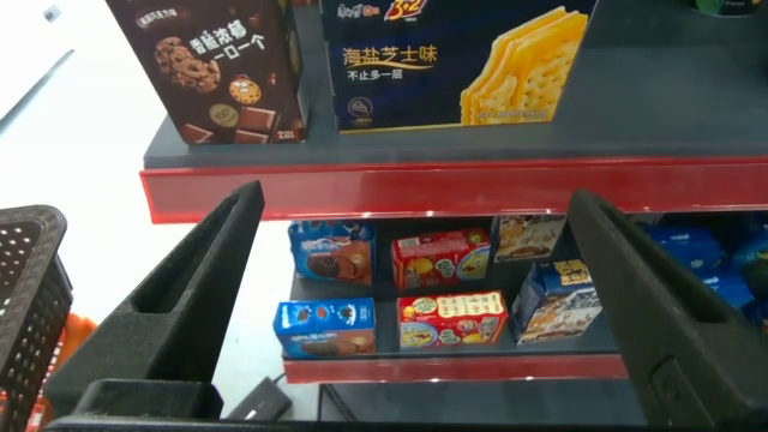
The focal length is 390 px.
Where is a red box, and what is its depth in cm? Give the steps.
Pixel: (438, 258)
Opposite edges: (392, 264), (489, 252)
Span in pixels = sqrt((489 - 392)**2 + (264 - 252)**2) = 98 px
True span ~ 15.0 cm
Distance = focal length * true span / span in pixels = 390 * 15.0 / 98 = 59.7 cm
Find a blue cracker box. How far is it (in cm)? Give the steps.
Pixel: (324, 328)
Opposite edges: (275, 330), (373, 325)
Span in pixels = sqrt((373 - 275)**2 + (330 - 325)**2) = 98 px
True span ~ 13.0 cm
Distance = focal length * true span / span in pixels = 390 * 13.0 / 98 = 51.7 cm
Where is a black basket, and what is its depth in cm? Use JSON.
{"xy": [36, 292], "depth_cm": 27.3}
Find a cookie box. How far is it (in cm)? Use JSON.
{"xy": [556, 306], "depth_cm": 50.2}
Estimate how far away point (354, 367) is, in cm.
57.1
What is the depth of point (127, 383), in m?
0.065
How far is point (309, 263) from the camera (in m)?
0.630
